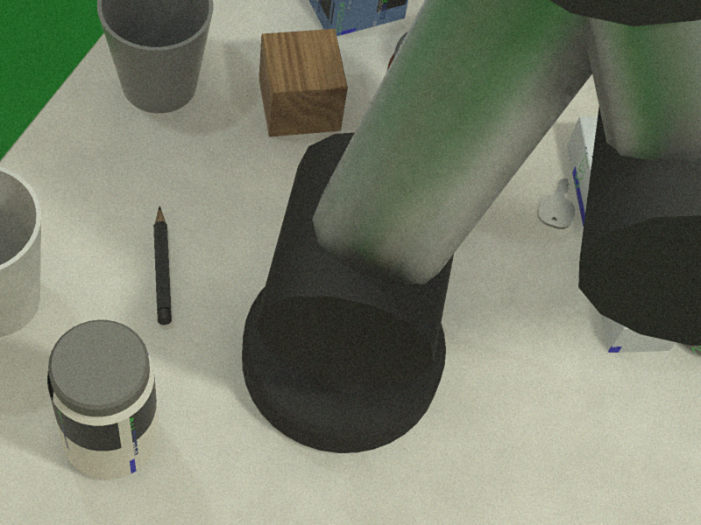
**What's the distance to the cube located at (302, 82) from the camera position (inches)? No need to be exact.**
37 in.

**Let me know the depth of the cup located at (157, 67). [inches] No need to be exact.**
36 in.

**I'm trying to tell which is farther from the camera, the spot at (519, 8) or the pencil located at (162, 269).**
The pencil located at (162, 269).

**What's the distance from my viewpoint to the spot at (579, 82) (inches)? No need to be exact.**
22 in.

**How far off is the jar located at (104, 398) from whoever took this picture (inches)? No need to be exact.**
29 in.

**How far back from the lens is the spot at (659, 29) (inches)? No need to be exact.**
19 in.

**How far back from the lens is the spot at (414, 324) (inches)? No need to be exact.**
28 in.

